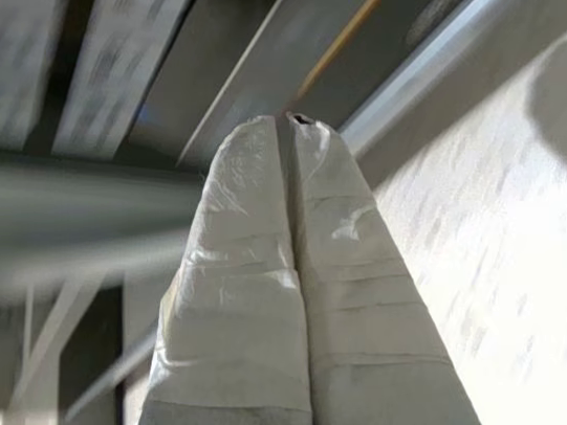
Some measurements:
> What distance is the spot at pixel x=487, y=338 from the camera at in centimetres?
16.2 cm
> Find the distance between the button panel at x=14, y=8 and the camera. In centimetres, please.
10.8 cm
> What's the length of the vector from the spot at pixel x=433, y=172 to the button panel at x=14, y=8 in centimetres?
11.6 cm
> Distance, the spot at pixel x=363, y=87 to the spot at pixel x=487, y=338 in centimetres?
6.6 cm
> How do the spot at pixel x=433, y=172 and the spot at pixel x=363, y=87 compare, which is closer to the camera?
the spot at pixel x=363, y=87
